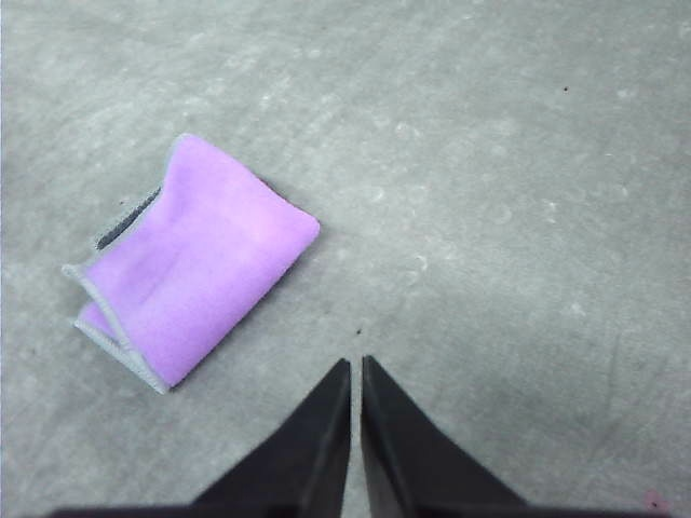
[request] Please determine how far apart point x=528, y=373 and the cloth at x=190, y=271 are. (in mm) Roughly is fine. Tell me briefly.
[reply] Approximately 209 mm.
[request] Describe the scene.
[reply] A folded purple cloth with pale grey edging lies on a mottled grey surface. The dark tips of a gripper reach in from the bottom of the view. The rest of the surface is mostly bare, with a few small specks and a bit of pink at the bottom right.
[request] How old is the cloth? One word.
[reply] Unknown
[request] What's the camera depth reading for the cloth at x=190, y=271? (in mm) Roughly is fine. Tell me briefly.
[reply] Close to 311 mm.
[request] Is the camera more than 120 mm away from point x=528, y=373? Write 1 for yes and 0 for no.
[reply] 1
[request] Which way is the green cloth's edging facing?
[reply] The cloth is purple, not green, and its most visible edging faces the lower left.
